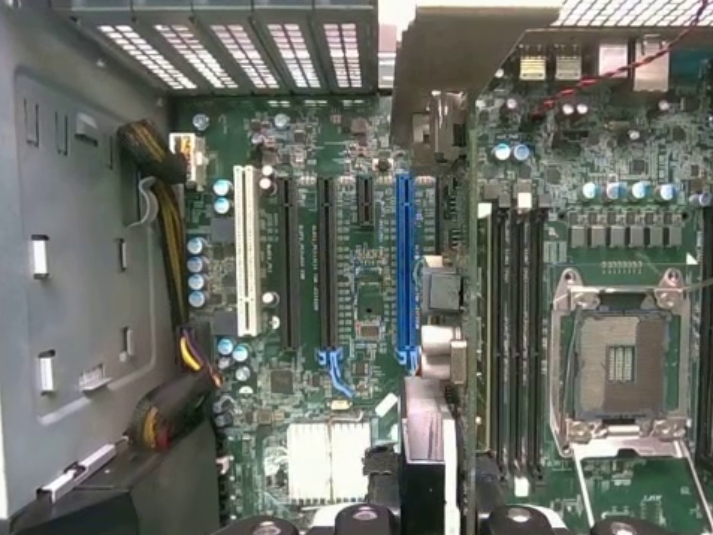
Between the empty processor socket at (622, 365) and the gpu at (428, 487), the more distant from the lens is the empty processor socket.
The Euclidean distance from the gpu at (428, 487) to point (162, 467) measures 152 millimeters.
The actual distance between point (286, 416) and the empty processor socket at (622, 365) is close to 183 millimeters.
